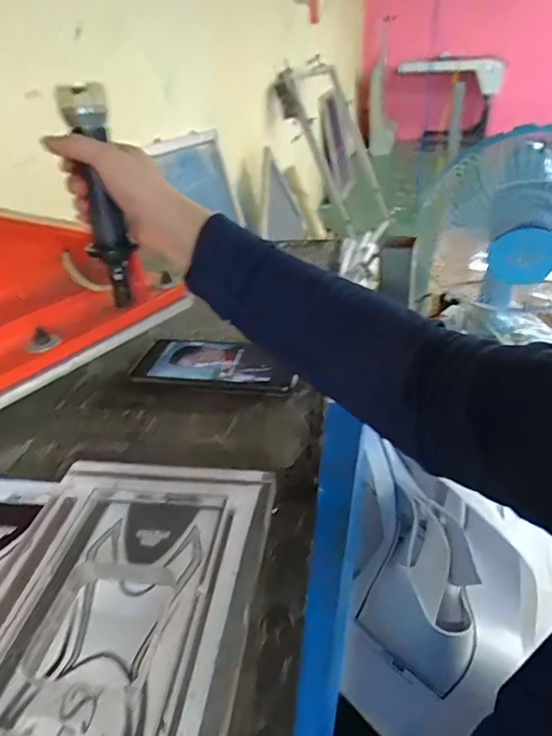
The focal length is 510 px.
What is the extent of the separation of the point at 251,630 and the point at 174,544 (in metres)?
0.075

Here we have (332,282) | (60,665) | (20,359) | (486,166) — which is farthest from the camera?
(486,166)

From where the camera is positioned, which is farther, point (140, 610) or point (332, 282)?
point (332, 282)

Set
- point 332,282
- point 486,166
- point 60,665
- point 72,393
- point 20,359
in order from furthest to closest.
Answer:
point 486,166 → point 72,393 → point 20,359 → point 332,282 → point 60,665

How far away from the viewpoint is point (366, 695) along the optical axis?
1.558 feet

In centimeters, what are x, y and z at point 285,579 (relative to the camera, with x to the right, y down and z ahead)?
(0.6, 12.7, 30.8)

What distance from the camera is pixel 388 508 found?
504 mm

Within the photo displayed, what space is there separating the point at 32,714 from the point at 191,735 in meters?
0.079

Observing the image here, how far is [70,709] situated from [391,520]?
33.5 cm

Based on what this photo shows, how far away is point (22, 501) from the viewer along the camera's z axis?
1.237ft

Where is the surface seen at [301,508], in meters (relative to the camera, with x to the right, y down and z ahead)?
(0.017, 0.098, 0.355)

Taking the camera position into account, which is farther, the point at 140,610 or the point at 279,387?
the point at 279,387

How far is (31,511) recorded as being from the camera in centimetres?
36.8

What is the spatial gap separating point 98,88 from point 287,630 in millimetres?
431

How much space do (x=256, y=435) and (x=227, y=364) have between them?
4.00 inches

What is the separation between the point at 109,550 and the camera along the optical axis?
326 mm

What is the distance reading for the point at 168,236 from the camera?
1.370 ft

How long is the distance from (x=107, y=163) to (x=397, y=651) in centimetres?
50.5

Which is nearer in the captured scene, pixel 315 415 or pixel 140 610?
pixel 140 610

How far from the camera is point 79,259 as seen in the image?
535mm

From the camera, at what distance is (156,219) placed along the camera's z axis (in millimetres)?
414

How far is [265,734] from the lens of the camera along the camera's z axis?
240 millimetres

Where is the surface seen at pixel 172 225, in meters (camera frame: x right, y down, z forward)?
(-0.084, -0.115, 0.413)
